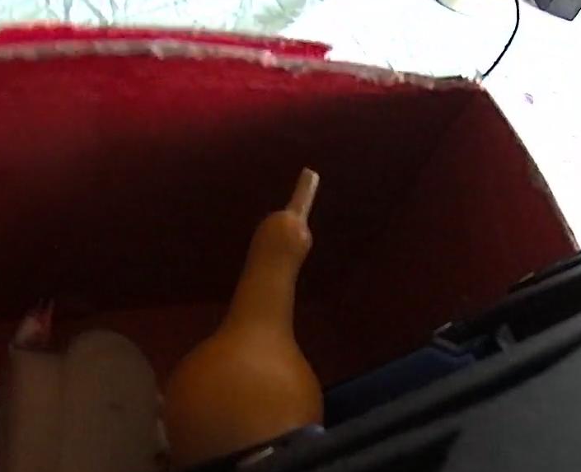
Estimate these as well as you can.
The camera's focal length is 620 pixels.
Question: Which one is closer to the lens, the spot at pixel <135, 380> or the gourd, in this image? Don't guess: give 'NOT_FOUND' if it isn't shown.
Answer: The gourd

